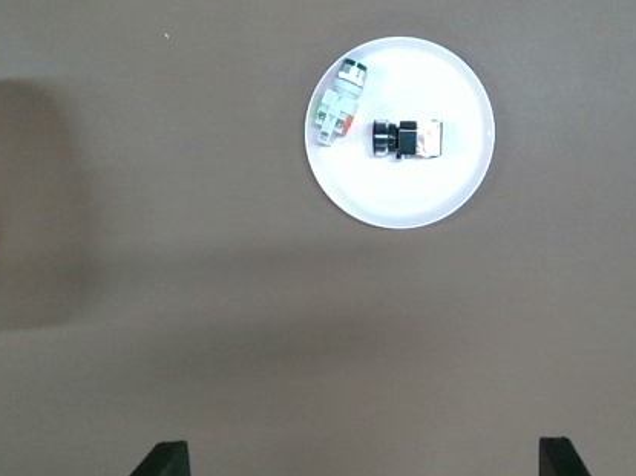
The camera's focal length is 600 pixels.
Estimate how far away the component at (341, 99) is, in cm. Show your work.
True size ~ 8.4 cm
Opposite edges: (320, 142), (360, 63)
Apparent size = sqrt((360 - 320)**2 + (142 - 63)**2) = 89 px
Distance from the camera = focal length * true size / apparent size = 600 * 8.4 / 89 = 56.6 cm
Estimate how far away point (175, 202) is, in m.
0.61
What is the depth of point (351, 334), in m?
0.62
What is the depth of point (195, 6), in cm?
58.0
